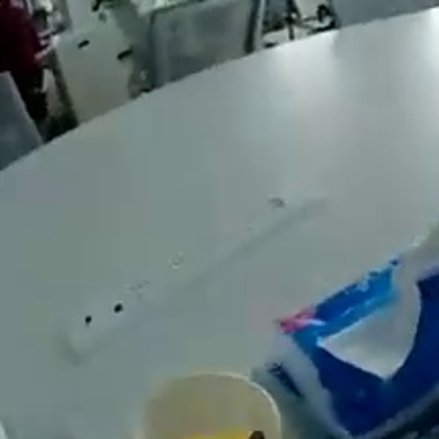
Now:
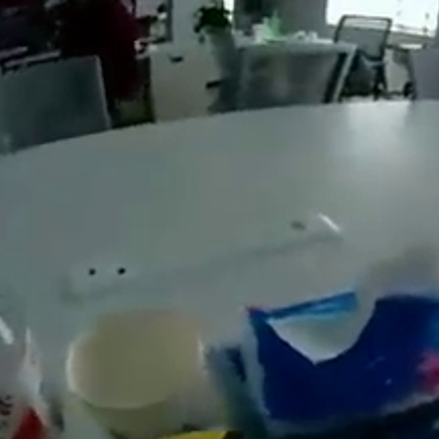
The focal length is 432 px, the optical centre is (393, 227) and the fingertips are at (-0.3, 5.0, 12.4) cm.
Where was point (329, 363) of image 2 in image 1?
[396, 372]
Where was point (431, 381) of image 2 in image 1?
out of view
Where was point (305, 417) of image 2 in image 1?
[378, 423]
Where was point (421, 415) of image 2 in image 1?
out of view
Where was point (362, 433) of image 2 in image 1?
[428, 418]
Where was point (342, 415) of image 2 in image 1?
[407, 408]
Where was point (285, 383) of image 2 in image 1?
[347, 395]
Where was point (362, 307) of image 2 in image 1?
[404, 301]
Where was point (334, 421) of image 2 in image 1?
[402, 416]
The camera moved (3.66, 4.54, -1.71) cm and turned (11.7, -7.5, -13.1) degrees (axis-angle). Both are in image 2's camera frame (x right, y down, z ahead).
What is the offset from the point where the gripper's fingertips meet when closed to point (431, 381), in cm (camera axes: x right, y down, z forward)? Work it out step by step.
Match in image 1: out of view, so can't triangulate
Depth ≈ 25.5 cm
Right of the camera ≈ 2.4 cm
Down from the camera ≈ 9.5 cm
From the fingertips = (right, down, depth) - fingertips = (2.4, 9.5, 25.5) - (-0.3, 5.0, 12.4) = (2.7, 4.5, 13.1) cm
Between the fingers? no
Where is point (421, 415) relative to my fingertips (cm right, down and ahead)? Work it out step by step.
Match in image 1: out of view, so can't triangulate
Depth ≈ 24.7 cm
Right of the camera ≈ 1.8 cm
Down from the camera ≈ 11.5 cm
From the fingertips = (right, down, depth) - fingertips = (1.8, 11.5, 24.7) - (-0.3, 5.0, 12.4) = (2.1, 6.5, 12.3) cm
Between the fingers? no
